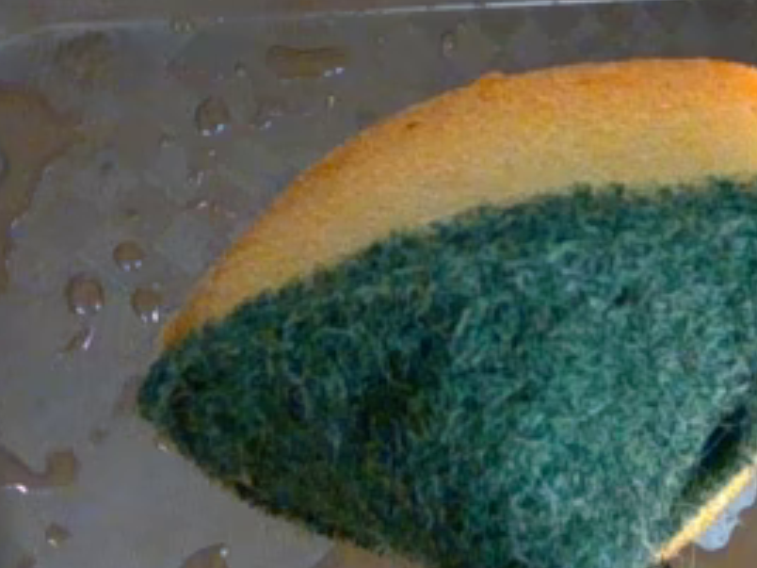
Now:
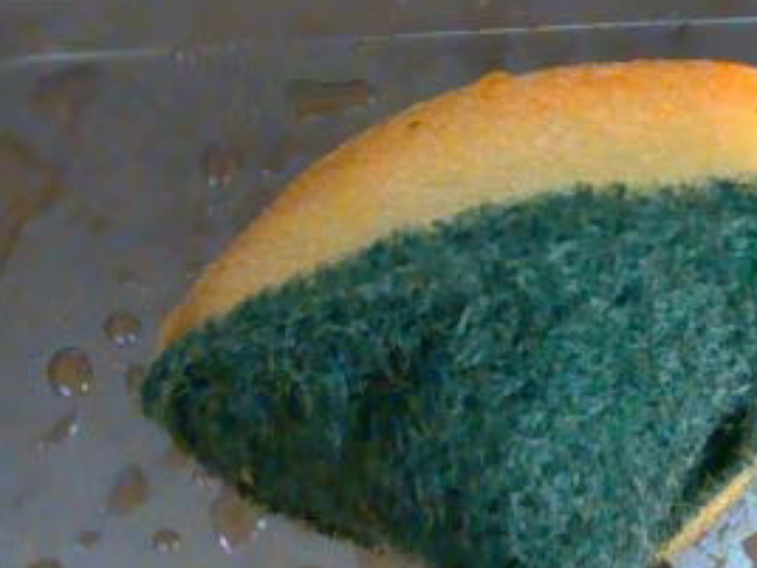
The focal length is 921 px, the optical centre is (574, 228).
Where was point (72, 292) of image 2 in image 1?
[86, 226]
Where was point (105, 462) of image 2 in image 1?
[115, 371]
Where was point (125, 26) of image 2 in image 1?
[132, 1]
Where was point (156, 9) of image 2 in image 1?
out of view
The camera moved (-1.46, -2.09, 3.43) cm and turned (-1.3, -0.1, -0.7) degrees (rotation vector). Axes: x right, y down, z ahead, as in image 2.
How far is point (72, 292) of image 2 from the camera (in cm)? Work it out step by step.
Same point in image 1: (86, 226)
Lens distortion: small
With the camera's turn undone = (86, 226) rotated by (1.3, 0.1, 0.7) degrees = (88, 199)
Disparity in y = 199 - 292 = -93 px
Pixels from centre = 199 - 228 = -29 px
Depth = (focal length · move down - pixels from centre · move ahead) / disparity = (921 · (-2.09) - (-29) · 3.43) / (-93) = (-1924.89 - (-99.47)) / (-93) = -1825.42 / (-93) = 19.6 cm
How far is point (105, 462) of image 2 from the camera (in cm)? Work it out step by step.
Same point in image 1: (115, 371)
Lens distortion: small
With the camera's turn undone = (115, 371) rotated by (1.3, 0.1, 0.7) degrees = (117, 344)
Disparity in y = 344 - 462 = -118 px
Pixels from centre = 344 - 228 = 116 px
Depth = (focal length · move down - pixels from centre · move ahead) / disparity = (921 · (-2.09) - 116 · 3.43) / (-118) = (-1924.89 - 397.88) / (-118) = -2322.77 / (-118) = 19.7 cm
